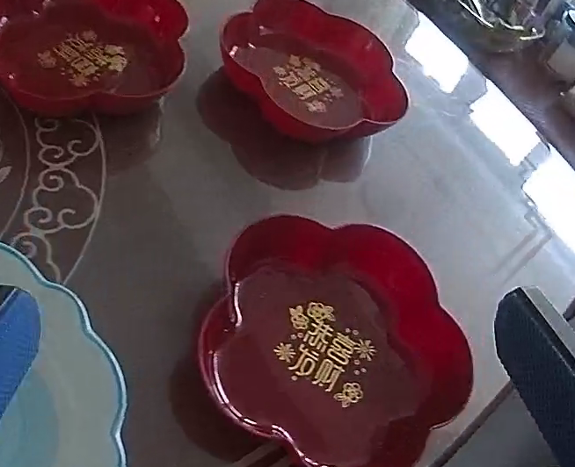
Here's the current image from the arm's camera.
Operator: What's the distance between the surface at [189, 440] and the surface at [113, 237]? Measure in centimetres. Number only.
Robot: 13.9
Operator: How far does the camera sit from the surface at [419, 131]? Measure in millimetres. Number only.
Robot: 524
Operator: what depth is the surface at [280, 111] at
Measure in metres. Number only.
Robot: 0.420
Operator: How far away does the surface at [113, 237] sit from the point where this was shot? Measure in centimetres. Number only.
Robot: 34.3
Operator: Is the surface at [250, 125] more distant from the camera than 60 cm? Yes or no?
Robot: No
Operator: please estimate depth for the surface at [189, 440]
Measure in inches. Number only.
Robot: 11.5
